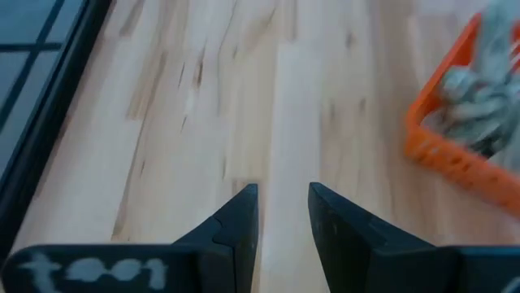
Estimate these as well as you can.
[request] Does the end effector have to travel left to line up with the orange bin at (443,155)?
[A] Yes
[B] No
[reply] B
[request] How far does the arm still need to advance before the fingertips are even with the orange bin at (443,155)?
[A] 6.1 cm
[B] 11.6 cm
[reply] A
